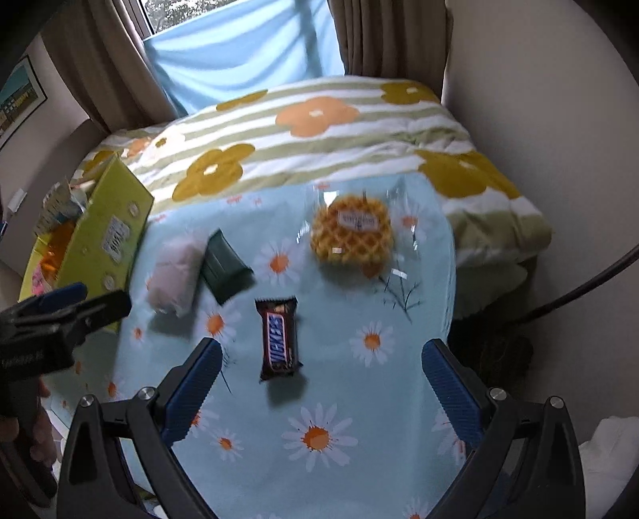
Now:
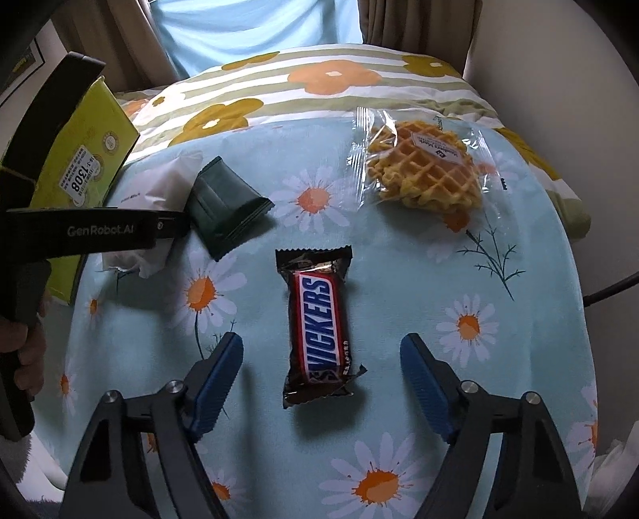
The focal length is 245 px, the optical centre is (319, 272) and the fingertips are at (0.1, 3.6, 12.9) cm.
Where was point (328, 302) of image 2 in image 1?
[282, 328]
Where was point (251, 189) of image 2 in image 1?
[239, 260]
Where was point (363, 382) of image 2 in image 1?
[303, 372]
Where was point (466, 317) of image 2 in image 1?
[371, 335]
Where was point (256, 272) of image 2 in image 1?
[246, 311]
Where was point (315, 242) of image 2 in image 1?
[279, 292]
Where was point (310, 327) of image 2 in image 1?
[272, 341]
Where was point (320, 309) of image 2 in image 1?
[277, 332]
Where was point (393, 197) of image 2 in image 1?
[325, 261]
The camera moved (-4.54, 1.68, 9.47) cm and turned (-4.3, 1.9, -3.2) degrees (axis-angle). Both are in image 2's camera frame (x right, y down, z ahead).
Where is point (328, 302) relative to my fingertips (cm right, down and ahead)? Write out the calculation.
Same point in image 1: (282, 328)
Lens distortion: small
With the camera's turn undone = (282, 328) rotated by (4.3, -1.9, 3.2) degrees = (272, 307)
Parallax in x = 272 − 328 = -56 px
Pixels from centre = 272 − 319 = -47 px
Depth = (focal length × move right − pixels from centre × move ahead) / parallax = (245 × (-4.54) − (-47) × 9.47) / (-56) = (-1112.3 − (-445.09)) / (-56) = -667.21 / (-56) = 11.9 cm
Right of the camera = (x − centre x) × depth / focal length = (328 − 319) × 11.9 / 245 = 0.4 cm
Down from the camera = (y − centre y) × depth / focal length = (302 − 272) × 11.9 / 245 = 1.5 cm
Offset = (right, down, depth) − fingertips = (0.4, 1.5, 11.9) − (0.1, 3.6, 12.9) = (0.3, -2.1, -1.0) cm
Between the fingers? no
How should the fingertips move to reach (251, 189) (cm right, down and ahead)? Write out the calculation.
Same point in image 1: (239, 260)
Lens distortion: too large to triangulate
Depth by eye ≈ 15.4 cm
Right of the camera ≈ -4.6 cm
Down from the camera ≈ -5.6 cm
Offset = (right, down, depth) − fingertips = (-4.6, -5.6, 15.4) − (0.1, 3.6, 12.9) = (-4.7, -9.2, 2.5) cm
Between the fingers? no
